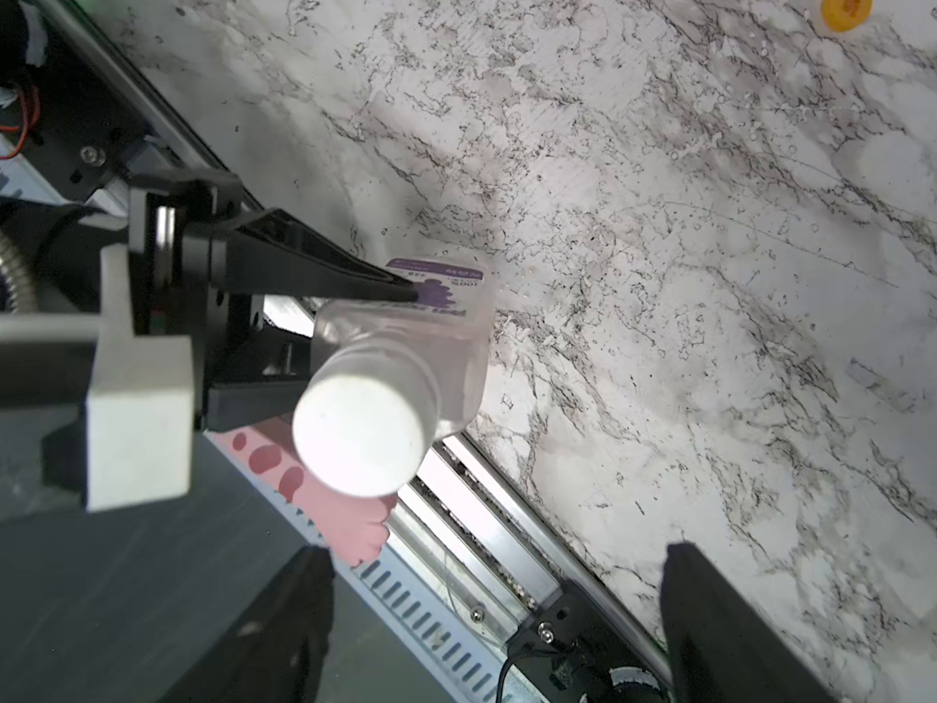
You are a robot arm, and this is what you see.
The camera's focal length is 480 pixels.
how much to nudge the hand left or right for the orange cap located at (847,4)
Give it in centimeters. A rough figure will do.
Right: 23 centimeters
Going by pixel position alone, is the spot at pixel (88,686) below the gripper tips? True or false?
True
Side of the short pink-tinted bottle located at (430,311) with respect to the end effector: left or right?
Left
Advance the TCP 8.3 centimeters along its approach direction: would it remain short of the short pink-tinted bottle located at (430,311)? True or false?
True
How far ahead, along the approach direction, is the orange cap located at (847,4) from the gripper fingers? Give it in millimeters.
309 millimeters
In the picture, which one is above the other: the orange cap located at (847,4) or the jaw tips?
The orange cap located at (847,4)
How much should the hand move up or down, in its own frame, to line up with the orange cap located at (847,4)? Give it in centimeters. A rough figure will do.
Up: 11 centimeters
